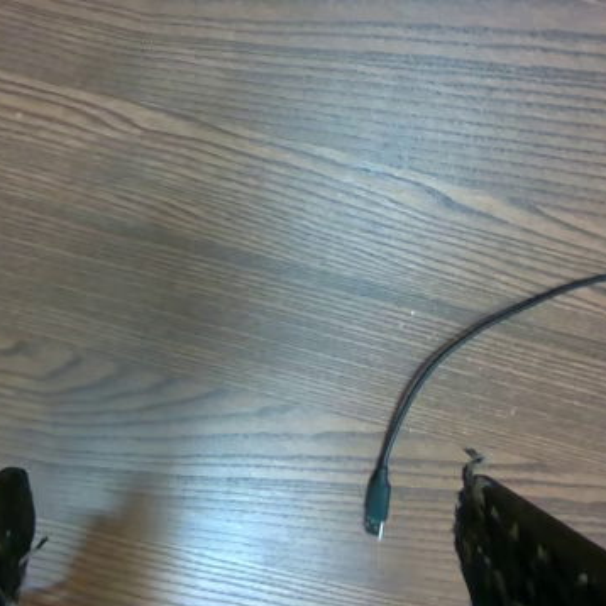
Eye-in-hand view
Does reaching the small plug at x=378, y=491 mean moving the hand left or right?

Right

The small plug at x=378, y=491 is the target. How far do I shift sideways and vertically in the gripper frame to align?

Right: 3.5 inches / down: 8.2 inches

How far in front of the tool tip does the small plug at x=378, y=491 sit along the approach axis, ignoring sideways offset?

8.3 inches

